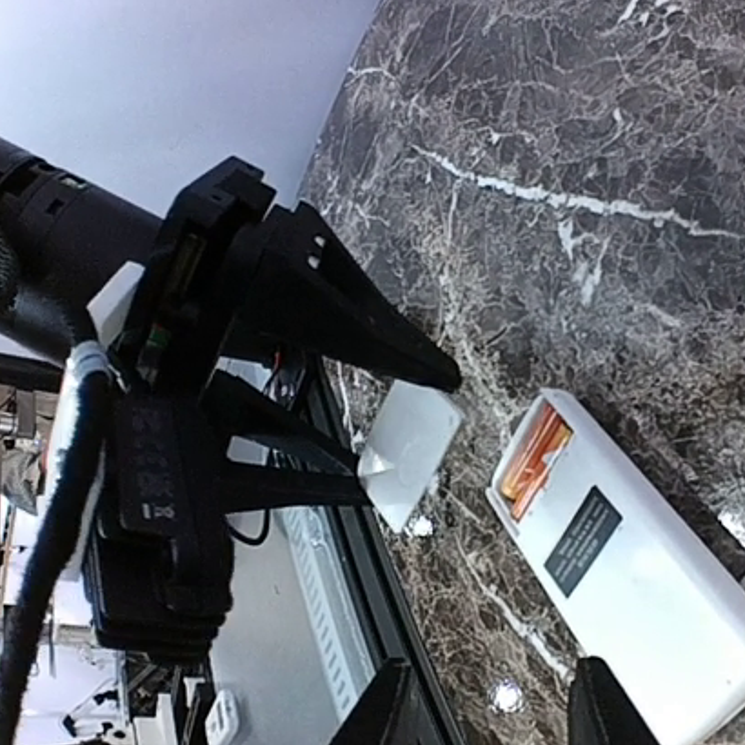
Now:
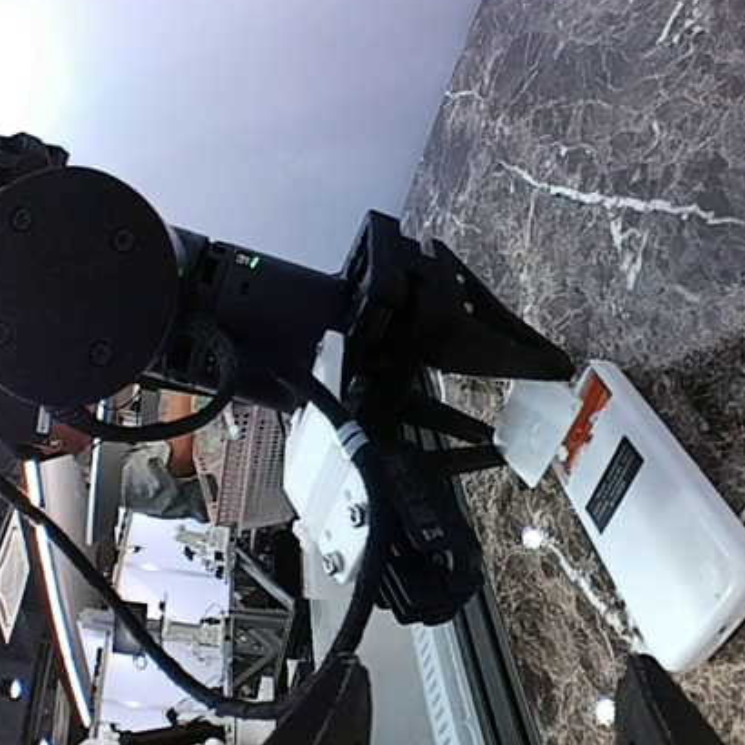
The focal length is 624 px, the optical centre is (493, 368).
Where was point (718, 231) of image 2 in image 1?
[705, 245]
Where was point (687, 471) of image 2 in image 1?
[679, 533]
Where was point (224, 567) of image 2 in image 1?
hidden
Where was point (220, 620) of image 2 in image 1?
hidden
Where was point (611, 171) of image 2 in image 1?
[558, 164]
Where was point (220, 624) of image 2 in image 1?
hidden
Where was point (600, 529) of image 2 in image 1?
[565, 591]
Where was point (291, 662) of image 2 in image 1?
[190, 683]
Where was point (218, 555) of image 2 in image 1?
hidden
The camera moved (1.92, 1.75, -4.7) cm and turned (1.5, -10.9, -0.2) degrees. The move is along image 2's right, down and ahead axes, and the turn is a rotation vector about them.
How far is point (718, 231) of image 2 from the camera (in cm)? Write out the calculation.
Match in image 1: (705, 245)
Lens distortion: too large to triangulate
Depth ~ 22.8 cm
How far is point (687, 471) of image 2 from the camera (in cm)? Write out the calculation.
Match in image 1: (679, 533)
Lens distortion: too large to triangulate
Depth ~ 20.4 cm
